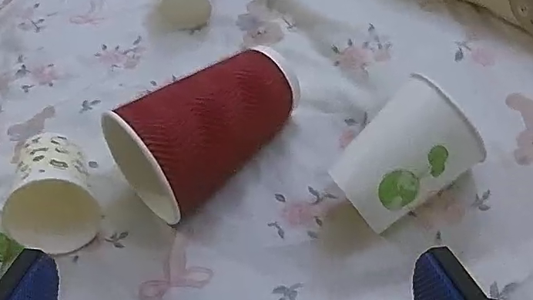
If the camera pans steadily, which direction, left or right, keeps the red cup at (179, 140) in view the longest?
Left
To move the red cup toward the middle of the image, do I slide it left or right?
Right
